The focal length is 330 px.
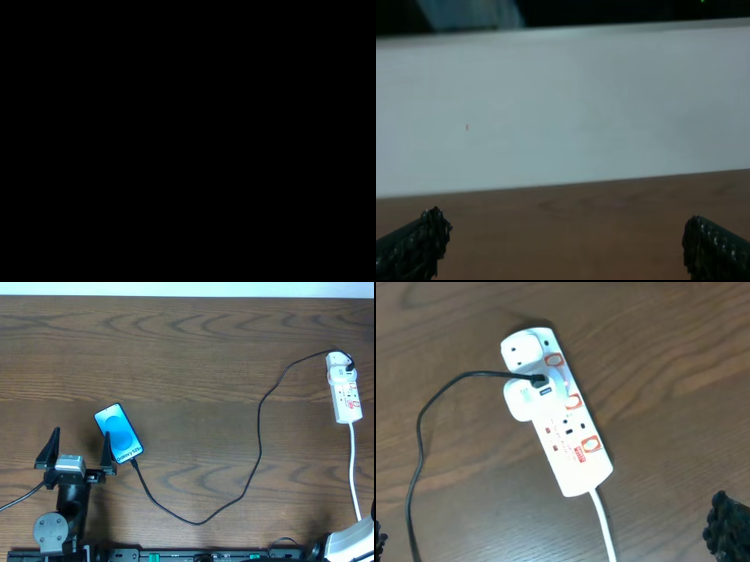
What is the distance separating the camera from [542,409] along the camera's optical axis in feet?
1.196

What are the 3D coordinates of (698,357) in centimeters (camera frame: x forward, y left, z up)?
(41.5, -16.3, 7.8)

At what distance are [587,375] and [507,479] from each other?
0.167m

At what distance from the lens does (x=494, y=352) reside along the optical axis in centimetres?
42.7

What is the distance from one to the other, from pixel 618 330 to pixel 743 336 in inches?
5.73

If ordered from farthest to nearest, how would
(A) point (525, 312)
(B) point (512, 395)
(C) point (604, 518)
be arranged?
(A) point (525, 312) → (C) point (604, 518) → (B) point (512, 395)

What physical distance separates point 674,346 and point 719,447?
132 millimetres

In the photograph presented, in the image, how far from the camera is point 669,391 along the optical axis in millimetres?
414

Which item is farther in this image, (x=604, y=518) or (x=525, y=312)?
(x=525, y=312)

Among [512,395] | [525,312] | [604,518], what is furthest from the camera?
[525,312]

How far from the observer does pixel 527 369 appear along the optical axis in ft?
1.292

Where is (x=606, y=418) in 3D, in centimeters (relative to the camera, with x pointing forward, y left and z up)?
(41.6, -5.3, 0.5)

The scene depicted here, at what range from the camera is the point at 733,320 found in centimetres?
41.5

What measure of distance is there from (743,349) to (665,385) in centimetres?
10.0

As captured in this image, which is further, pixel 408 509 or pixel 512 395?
pixel 408 509

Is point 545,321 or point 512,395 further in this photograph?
point 545,321

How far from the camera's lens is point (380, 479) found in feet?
1.395

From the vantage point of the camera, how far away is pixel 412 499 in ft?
1.384

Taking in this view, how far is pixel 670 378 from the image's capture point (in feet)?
1.363

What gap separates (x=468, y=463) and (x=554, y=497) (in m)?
0.119

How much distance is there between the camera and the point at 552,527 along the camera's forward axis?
16.20 inches

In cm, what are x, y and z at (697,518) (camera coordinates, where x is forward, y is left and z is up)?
(40.4, -15.5, -11.3)

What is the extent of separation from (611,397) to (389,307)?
329mm
